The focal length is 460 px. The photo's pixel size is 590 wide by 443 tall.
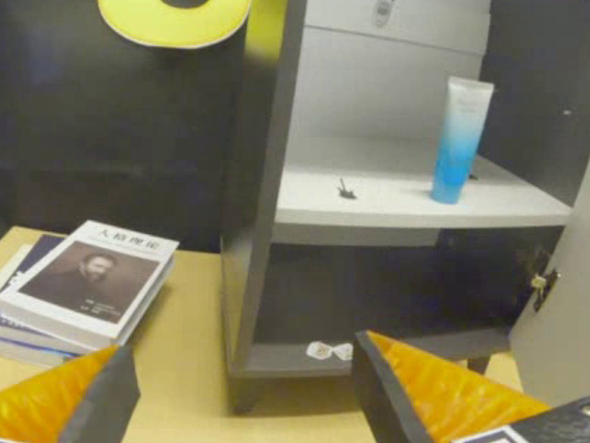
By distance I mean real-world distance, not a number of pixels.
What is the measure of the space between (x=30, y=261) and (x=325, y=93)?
0.570 meters

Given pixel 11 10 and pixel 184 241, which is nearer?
pixel 11 10

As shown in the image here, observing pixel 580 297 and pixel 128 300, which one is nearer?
pixel 580 297

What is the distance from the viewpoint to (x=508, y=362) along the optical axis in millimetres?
704

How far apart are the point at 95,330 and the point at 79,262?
0.546ft

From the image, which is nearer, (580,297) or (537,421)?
(537,421)

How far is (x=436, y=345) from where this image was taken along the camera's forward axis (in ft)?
1.793

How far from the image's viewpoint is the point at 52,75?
733 mm

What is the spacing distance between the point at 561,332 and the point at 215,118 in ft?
2.393

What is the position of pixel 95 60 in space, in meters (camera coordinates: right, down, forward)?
(-0.381, -0.340, 0.742)

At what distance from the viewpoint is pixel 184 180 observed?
892 millimetres

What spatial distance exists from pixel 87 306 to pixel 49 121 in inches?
18.67

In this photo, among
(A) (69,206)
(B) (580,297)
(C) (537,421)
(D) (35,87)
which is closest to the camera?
(C) (537,421)

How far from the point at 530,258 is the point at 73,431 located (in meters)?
0.590

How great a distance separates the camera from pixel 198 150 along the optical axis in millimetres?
867

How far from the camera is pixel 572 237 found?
0.468 metres

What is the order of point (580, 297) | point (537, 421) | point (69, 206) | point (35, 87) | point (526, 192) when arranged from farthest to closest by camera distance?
point (69, 206)
point (35, 87)
point (526, 192)
point (580, 297)
point (537, 421)

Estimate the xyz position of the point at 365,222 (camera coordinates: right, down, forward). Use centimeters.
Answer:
(6.8, 0.2, 43.2)

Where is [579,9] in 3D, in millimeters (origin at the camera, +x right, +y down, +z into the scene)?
(387, -281, 435)

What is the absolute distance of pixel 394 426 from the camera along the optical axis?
4.14 inches

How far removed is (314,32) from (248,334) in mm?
481

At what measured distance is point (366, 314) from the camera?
0.597 metres

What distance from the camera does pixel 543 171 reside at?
54.9cm
